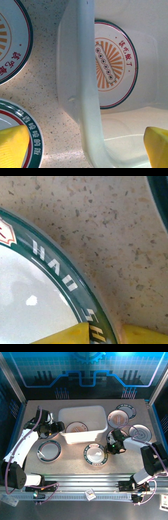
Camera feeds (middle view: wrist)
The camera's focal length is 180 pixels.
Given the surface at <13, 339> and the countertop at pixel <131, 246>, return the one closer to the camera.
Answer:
countertop at pixel <131, 246>
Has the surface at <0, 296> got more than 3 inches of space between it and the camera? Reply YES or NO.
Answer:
YES
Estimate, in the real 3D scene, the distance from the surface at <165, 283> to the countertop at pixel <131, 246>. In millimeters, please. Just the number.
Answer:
21
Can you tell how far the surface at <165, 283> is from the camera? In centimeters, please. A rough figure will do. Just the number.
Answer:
7
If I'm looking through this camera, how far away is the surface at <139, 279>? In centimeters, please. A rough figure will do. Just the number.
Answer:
7
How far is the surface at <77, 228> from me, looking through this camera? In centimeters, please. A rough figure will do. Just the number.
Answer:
9
